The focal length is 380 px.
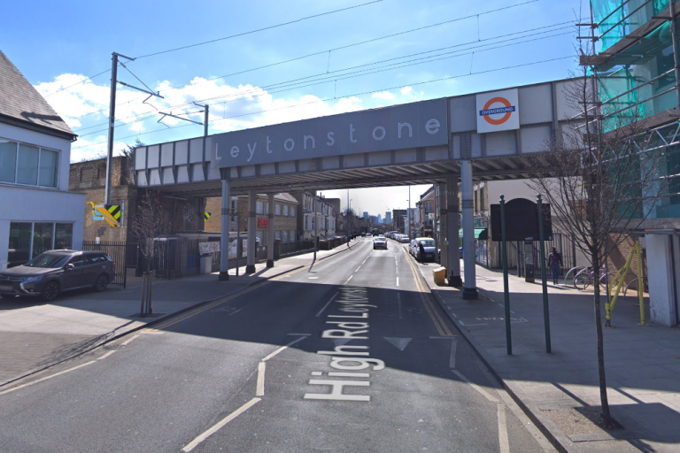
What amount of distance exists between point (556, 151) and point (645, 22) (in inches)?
250

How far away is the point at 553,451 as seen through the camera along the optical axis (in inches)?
179

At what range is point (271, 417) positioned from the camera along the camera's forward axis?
17.4 ft

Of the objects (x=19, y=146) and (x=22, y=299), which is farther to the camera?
(x=19, y=146)

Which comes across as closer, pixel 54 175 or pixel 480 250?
pixel 54 175

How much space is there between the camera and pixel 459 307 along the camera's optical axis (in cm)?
1377

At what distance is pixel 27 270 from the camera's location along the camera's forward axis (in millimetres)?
14250

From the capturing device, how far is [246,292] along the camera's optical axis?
17797mm

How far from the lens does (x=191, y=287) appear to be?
18.4 metres

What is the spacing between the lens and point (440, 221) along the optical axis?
23.4 m

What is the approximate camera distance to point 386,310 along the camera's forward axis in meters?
13.5

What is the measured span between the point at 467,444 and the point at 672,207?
9237 mm

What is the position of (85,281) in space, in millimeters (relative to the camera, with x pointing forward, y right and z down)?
(16016, -10623, 2309)

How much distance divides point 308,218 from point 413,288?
4256cm

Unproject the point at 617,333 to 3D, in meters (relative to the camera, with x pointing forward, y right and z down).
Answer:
(9.61, 6.95, 2.69)

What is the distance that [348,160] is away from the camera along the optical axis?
58.8 feet

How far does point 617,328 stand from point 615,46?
780cm

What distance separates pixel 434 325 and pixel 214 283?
42.0ft

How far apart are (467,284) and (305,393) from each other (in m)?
10.6

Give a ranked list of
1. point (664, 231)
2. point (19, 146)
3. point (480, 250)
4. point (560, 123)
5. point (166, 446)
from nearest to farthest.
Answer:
1. point (166, 446)
2. point (664, 231)
3. point (560, 123)
4. point (19, 146)
5. point (480, 250)

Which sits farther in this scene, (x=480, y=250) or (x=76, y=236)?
(x=480, y=250)

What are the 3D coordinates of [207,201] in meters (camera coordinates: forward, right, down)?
(37.62, -12.98, -2.47)

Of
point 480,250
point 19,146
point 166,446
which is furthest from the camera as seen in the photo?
point 480,250
